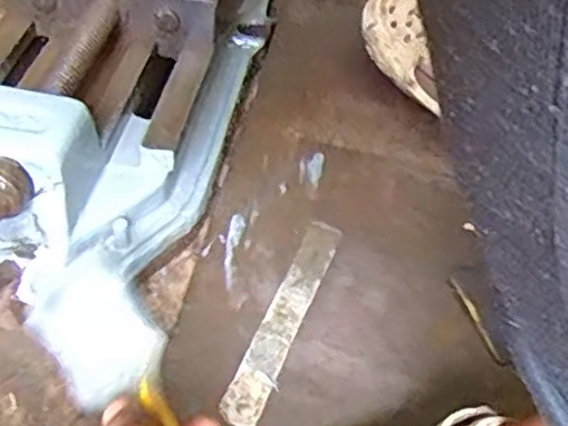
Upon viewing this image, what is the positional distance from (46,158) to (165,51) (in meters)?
0.196

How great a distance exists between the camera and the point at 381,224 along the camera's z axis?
54.2cm

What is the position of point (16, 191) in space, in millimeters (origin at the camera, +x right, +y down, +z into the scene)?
(-155, -13, 401)

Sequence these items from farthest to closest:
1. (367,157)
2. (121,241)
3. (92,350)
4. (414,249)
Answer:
(367,157), (414,249), (121,241), (92,350)

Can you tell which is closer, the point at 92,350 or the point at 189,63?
the point at 92,350

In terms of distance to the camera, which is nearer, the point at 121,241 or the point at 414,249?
the point at 121,241

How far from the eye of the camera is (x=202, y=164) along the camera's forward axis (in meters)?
0.526

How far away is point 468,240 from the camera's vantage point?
1.770 feet

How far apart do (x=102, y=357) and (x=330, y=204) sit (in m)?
0.252

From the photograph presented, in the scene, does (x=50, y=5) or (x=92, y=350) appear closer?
(x=92, y=350)

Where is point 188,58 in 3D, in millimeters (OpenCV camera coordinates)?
(-75, -121, 542)

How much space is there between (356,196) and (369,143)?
6.4 centimetres

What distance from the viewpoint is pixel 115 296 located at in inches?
14.16

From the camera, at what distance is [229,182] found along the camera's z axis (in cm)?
55.0

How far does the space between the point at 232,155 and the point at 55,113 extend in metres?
0.180

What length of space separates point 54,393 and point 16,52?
270mm

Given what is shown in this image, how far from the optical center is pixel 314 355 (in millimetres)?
458

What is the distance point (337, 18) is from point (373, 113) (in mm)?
147

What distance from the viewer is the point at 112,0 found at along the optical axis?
0.529 m

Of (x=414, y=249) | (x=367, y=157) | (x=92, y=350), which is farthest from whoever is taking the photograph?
(x=367, y=157)

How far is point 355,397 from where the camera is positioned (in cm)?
44.7

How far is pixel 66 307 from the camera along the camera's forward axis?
370 millimetres

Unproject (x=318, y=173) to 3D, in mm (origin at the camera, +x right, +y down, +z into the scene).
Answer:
(27, -32, 564)
